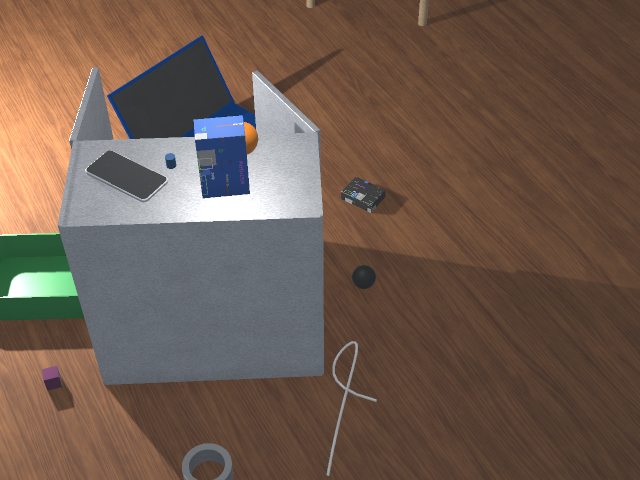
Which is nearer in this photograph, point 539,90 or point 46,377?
point 46,377

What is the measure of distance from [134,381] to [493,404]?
0.82 meters

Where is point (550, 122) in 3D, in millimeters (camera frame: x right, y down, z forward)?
(673, -343, 2896)

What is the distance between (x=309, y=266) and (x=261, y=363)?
1.133 ft

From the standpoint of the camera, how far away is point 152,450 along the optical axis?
2.16m

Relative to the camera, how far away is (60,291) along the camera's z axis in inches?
97.15

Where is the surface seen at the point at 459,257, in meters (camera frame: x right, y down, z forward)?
(0.357, 0.045, 2.540)

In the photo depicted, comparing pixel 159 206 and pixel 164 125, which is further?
pixel 164 125

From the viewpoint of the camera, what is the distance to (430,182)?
107.42 inches

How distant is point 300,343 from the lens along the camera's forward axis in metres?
2.20

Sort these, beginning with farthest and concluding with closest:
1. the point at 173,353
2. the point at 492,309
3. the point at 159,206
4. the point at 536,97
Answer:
1. the point at 536,97
2. the point at 492,309
3. the point at 173,353
4. the point at 159,206

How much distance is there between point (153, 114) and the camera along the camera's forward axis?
2.77 meters

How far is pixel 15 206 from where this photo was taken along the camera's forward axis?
267.6cm

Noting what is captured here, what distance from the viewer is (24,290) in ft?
8.11

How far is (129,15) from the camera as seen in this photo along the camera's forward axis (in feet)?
10.75

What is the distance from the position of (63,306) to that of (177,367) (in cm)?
34.7

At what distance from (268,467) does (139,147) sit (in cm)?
73.3
